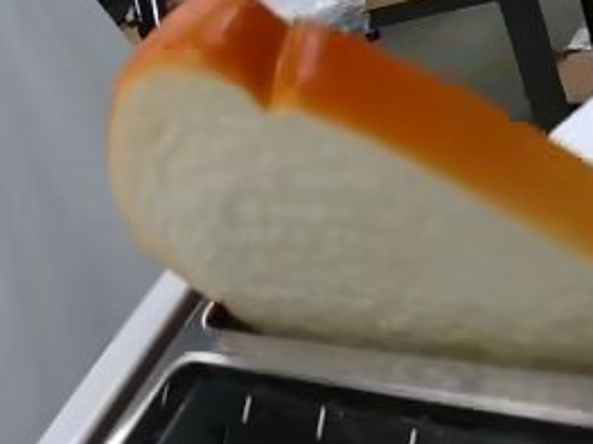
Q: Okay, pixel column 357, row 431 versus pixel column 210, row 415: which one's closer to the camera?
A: pixel column 357, row 431
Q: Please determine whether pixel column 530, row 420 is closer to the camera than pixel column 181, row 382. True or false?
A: true
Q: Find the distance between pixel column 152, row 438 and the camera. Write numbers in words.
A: seven inches
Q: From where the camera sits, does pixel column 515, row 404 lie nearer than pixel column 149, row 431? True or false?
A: true
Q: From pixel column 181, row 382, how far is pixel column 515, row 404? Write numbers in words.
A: four inches
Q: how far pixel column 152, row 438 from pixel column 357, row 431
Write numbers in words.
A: two inches
